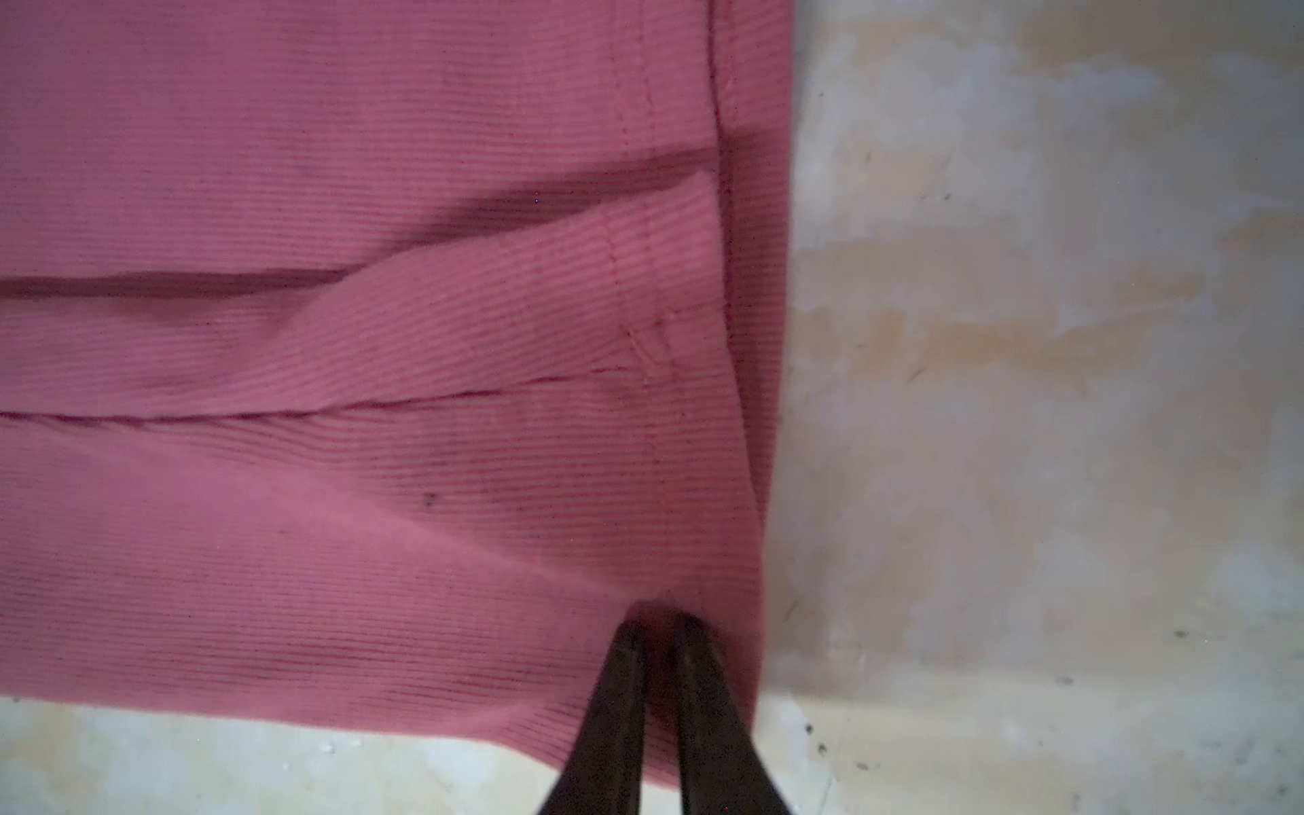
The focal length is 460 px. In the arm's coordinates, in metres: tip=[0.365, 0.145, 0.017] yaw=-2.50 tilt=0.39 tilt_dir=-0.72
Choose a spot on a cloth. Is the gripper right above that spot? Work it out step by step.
Cloth: pixel (396, 250)
Spot straight below the gripper: (657, 661)
Error right in the image ≈ -0.054 m
Error up in the image ≈ 0.079 m
Image right, in the arm's axes = (cos(yaw), sin(yaw)) = (cos(-2.50), sin(-2.50)) = (-0.801, -0.598)
Image up, in the arm's axes = (-sin(yaw), cos(yaw)) = (0.598, -0.801)
Move = error right · image right + error up · image up = -0.054 · (-0.801, -0.598) + 0.079 · (0.598, -0.801) = (0.090, -0.031) m
Target = tip + move = (0.365, 0.145) + (0.090, -0.031) = (0.455, 0.114) m
Distance to move = √(0.090² + (-0.031)²) = 0.095 m
Lined up (within 0.02 m)? 0.095 ≥ 0.02, so no
